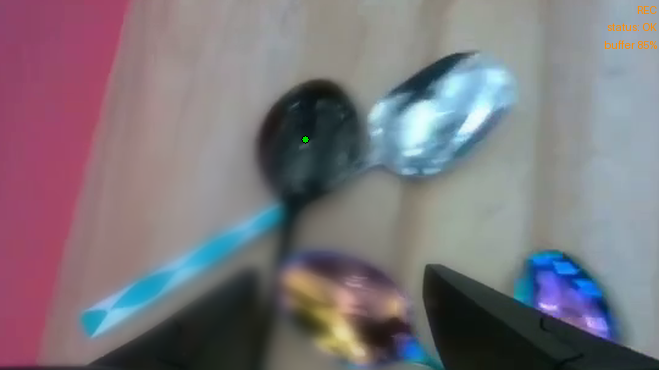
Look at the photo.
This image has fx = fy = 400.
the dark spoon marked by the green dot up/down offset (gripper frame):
Up 2.9 centimetres
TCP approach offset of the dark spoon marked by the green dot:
5.1 centimetres
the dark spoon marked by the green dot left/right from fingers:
Left 0.9 centimetres
